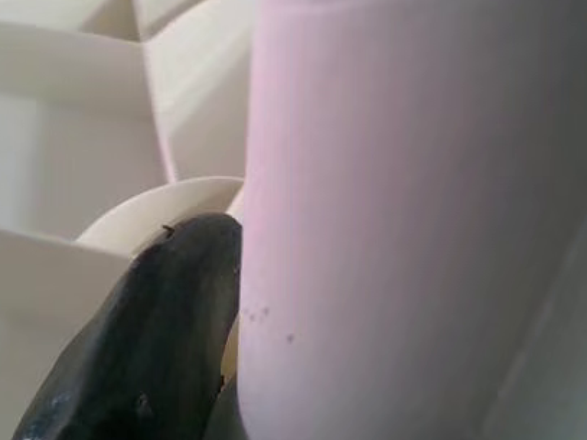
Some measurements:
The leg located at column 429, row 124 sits 1.9 in from the camera.
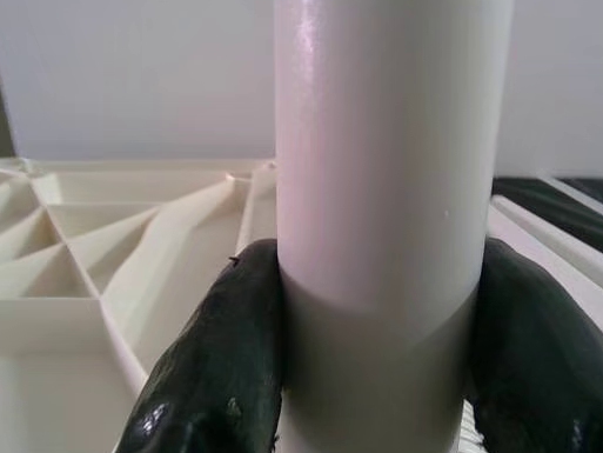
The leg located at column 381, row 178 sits 2.5 in from the camera.
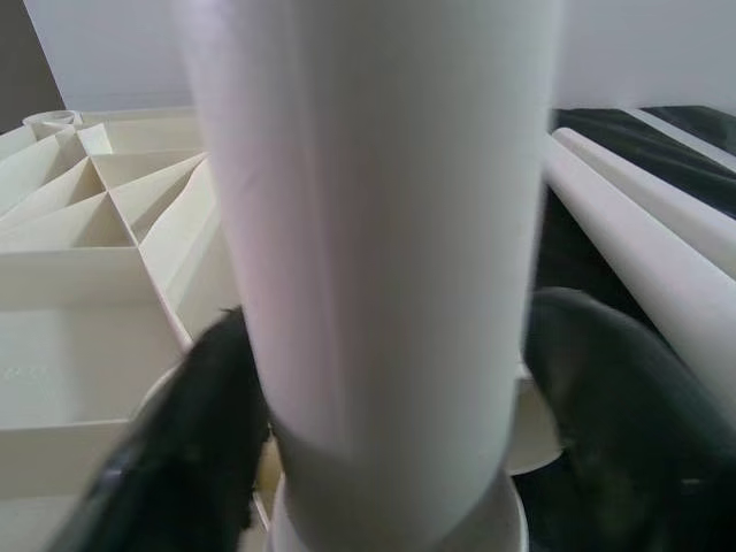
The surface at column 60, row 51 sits 19.7 in from the camera.
